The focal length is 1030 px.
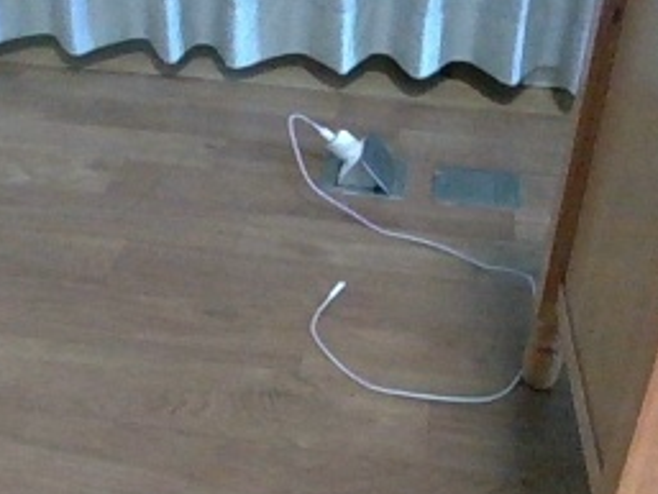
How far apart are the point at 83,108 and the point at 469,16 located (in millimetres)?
639

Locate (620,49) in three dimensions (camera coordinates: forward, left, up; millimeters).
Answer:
(797, -218, 147)

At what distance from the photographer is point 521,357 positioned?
1.090 m

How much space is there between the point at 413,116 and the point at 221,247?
20.37 inches

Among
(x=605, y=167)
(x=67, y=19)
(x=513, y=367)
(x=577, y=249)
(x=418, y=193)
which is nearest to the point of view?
(x=605, y=167)

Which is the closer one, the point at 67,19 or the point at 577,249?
the point at 577,249

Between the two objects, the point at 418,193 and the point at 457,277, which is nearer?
the point at 457,277

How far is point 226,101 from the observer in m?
1.645

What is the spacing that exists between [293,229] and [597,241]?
0.544 meters

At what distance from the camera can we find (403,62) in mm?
1744

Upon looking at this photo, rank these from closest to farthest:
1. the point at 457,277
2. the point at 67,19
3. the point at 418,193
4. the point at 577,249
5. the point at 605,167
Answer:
the point at 605,167 < the point at 577,249 < the point at 457,277 < the point at 418,193 < the point at 67,19

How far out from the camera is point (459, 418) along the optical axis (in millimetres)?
992

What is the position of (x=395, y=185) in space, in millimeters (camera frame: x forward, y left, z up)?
(1429, -90, 82)

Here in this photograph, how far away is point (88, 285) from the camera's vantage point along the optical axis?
3.772 ft

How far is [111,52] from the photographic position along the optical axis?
1788 millimetres

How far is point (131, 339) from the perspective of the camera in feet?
3.501

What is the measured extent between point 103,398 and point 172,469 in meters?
0.124

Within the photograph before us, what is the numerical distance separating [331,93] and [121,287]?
26.56 inches

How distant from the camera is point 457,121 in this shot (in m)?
1.643

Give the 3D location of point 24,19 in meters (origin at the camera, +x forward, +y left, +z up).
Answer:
(1.743, 0.519, 0.386)

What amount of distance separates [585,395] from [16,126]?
3.336 feet

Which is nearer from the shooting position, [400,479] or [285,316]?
[400,479]

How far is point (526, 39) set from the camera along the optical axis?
1703mm
